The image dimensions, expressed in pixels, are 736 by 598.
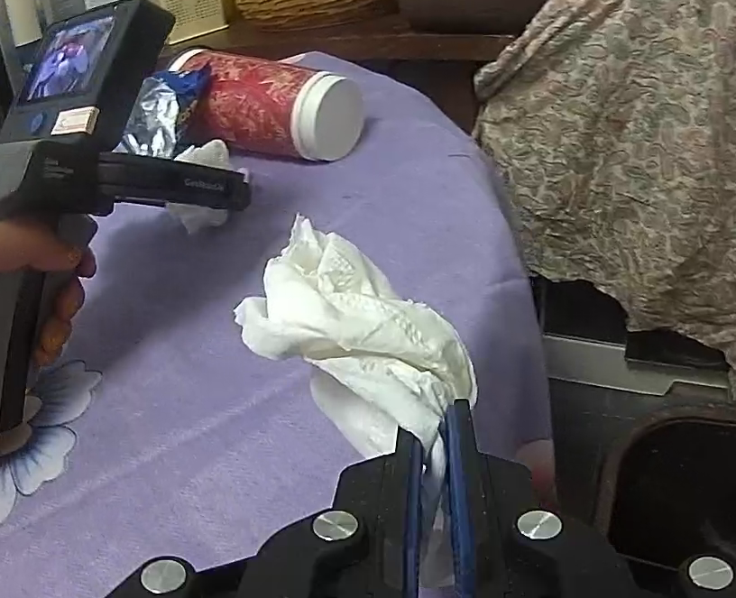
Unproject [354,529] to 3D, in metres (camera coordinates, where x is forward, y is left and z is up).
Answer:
(0.079, 0.003, -0.035)

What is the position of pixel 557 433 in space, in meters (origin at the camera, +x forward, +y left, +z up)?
(0.984, -0.353, -0.257)

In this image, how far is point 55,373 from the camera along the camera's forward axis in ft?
0.860

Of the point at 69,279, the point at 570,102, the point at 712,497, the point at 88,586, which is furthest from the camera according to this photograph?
the point at 570,102

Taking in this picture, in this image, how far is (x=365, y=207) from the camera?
0.320 metres

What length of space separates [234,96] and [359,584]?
375mm

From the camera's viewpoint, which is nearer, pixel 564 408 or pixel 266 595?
pixel 266 595

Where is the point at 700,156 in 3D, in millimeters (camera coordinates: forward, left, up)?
(614, -430, 186)

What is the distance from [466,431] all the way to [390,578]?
43 mm

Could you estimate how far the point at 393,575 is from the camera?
73 millimetres

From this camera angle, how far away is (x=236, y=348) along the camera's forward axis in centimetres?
25.4

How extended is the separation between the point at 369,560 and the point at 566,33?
2.296 ft

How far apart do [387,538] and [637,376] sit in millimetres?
1025

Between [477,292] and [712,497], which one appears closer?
[477,292]

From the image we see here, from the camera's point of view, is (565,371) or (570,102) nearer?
(570,102)

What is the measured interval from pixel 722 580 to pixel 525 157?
746mm

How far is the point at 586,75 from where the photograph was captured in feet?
2.073

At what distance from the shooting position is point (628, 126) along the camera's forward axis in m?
0.654

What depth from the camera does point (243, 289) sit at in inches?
11.39

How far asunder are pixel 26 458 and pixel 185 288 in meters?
0.130

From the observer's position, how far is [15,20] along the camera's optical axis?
817 mm

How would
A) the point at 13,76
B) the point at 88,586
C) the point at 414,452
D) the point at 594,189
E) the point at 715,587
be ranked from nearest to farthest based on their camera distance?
1. the point at 715,587
2. the point at 414,452
3. the point at 88,586
4. the point at 594,189
5. the point at 13,76

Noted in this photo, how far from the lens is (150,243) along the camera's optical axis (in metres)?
0.345
